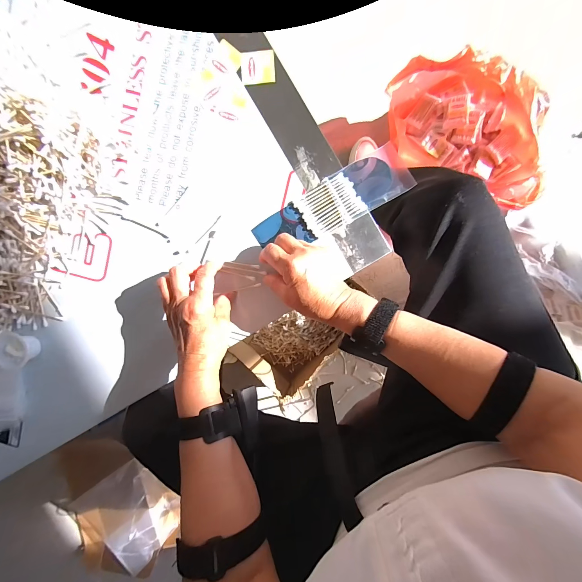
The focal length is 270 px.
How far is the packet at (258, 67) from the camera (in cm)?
35.8
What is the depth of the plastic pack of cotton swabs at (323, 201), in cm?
36.1
